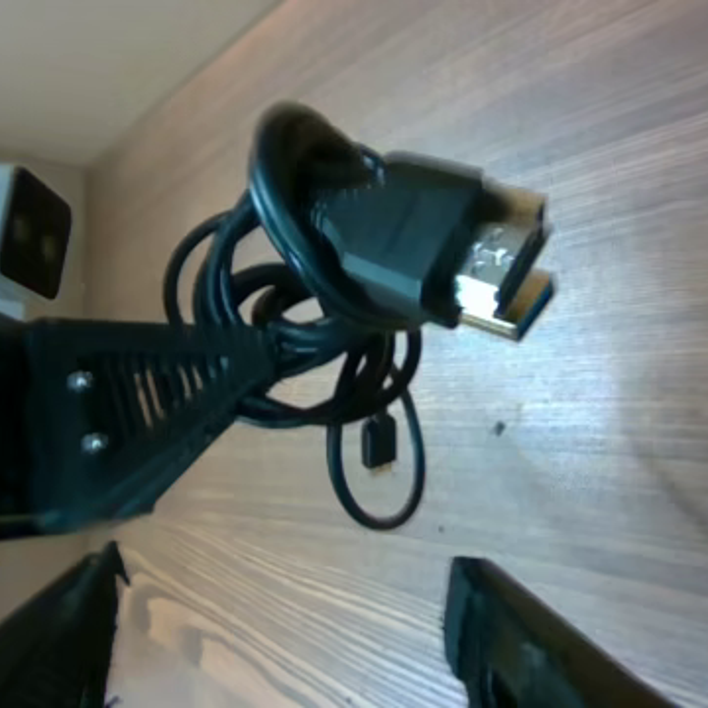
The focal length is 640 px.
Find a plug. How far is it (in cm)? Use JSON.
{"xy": [435, 233], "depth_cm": 15.6}
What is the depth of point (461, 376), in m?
0.418
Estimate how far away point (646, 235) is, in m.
0.327
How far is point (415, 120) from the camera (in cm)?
45.2
